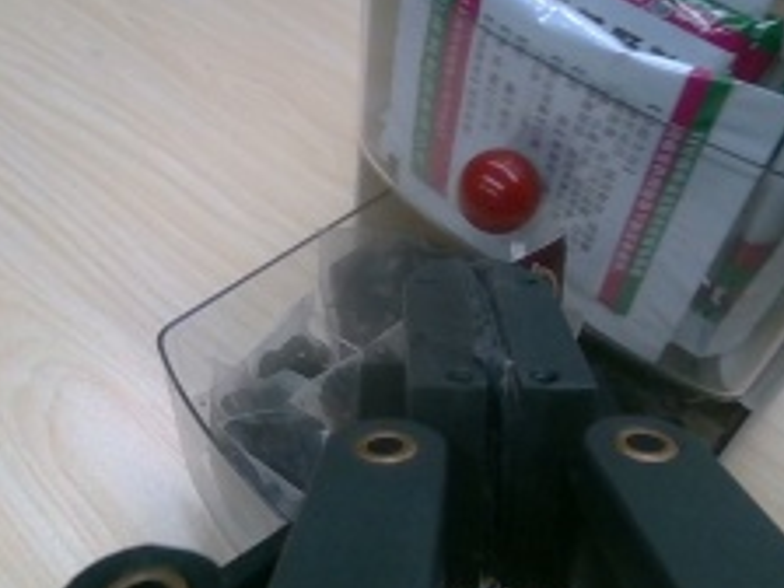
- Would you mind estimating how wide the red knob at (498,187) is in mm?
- ~16 mm
